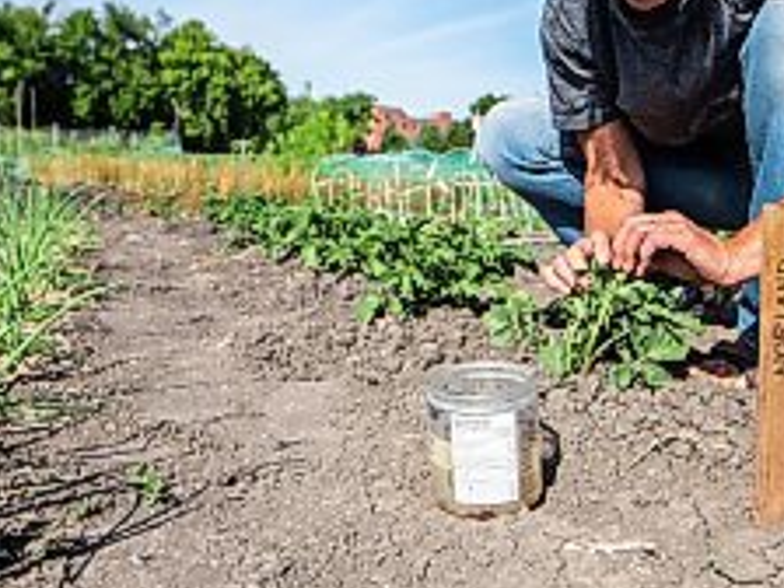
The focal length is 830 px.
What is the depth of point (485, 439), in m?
1.180
